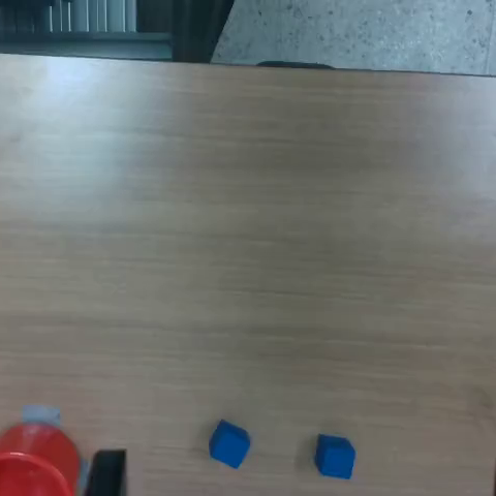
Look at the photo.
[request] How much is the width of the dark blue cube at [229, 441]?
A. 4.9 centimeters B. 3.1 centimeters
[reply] B
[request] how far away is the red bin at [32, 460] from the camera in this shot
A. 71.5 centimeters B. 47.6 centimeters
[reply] B
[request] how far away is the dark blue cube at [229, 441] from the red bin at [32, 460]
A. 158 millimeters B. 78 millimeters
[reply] A
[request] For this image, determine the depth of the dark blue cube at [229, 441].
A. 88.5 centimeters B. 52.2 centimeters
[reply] B
